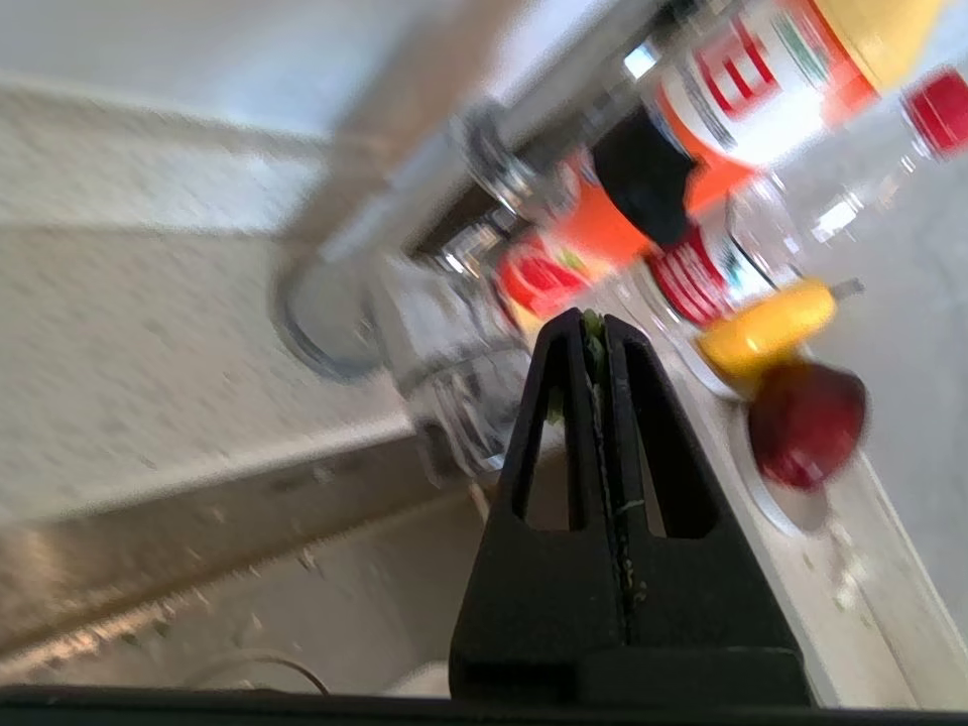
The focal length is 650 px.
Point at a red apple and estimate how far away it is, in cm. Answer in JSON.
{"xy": [808, 409], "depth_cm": 43.1}
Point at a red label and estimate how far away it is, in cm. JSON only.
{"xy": [687, 275], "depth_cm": 33.0}
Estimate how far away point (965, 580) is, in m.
0.47
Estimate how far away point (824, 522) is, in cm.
47.4
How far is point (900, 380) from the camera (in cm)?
47.7
